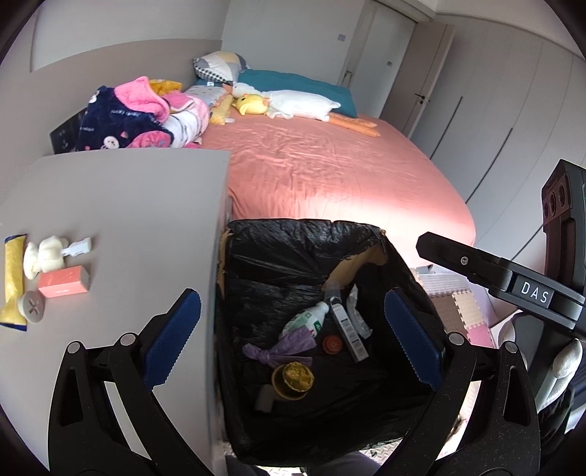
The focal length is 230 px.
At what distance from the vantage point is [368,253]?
0.47 meters

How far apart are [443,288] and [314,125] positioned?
141.8cm

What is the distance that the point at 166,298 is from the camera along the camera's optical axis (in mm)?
174

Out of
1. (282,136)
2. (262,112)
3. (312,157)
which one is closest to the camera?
(312,157)

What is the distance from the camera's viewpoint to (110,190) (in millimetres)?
236

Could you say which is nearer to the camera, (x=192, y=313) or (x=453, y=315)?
(x=192, y=313)

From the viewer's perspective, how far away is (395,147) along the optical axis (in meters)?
1.47

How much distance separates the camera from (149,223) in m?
0.22

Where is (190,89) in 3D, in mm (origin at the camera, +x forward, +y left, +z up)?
(1202, 716, 987)

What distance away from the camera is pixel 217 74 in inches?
51.77

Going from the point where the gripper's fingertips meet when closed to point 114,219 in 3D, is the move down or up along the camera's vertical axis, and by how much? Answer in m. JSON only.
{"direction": "up", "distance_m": 0.052}

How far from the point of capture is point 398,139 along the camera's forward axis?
1.64 meters

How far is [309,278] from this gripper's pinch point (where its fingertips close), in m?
0.40

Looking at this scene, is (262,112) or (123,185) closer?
(123,185)

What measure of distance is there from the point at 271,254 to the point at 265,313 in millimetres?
141

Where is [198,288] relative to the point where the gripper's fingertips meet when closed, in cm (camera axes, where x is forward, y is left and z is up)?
(6.0, 8.8, -1.6)

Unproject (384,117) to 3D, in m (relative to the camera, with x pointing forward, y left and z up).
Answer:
(2.836, -1.318, 1.707)

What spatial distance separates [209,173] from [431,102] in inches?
110.92

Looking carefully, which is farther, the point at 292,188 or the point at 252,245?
the point at 292,188

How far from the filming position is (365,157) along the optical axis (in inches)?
46.90

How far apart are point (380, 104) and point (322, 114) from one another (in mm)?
3120

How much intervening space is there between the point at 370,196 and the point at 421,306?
2.195ft

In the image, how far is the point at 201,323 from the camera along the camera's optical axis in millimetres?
169

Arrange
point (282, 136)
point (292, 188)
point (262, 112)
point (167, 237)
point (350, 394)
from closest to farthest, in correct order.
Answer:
point (167, 237), point (350, 394), point (292, 188), point (282, 136), point (262, 112)

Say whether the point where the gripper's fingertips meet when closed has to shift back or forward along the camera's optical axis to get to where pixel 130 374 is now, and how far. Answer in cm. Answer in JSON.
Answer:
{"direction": "back", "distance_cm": 8.5}

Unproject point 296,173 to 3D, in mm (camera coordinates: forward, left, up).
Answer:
(908, -9, 244)

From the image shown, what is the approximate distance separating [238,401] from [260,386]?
7.30 inches
